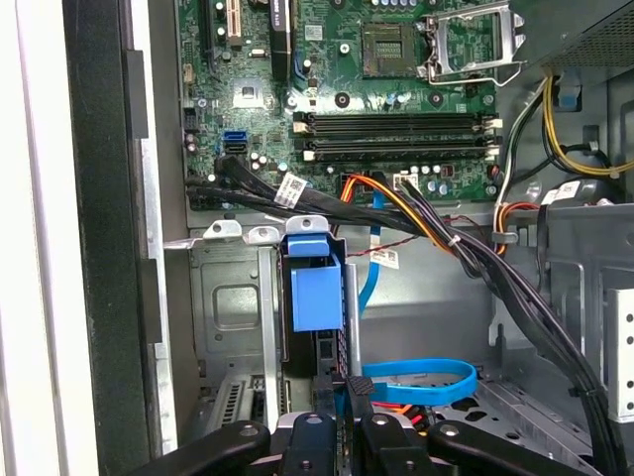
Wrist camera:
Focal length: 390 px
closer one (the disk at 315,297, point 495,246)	The disk at 315,297
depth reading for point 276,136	29.6 centimeters
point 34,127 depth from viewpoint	29.9 centimeters
